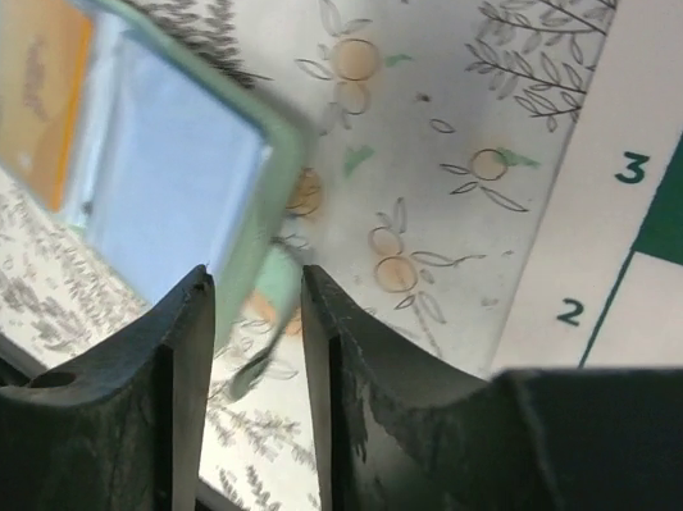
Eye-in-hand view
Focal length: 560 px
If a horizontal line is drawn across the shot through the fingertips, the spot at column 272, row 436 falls below it.
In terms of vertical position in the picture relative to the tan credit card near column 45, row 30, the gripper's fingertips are further down.
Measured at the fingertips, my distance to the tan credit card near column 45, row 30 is 134 mm.
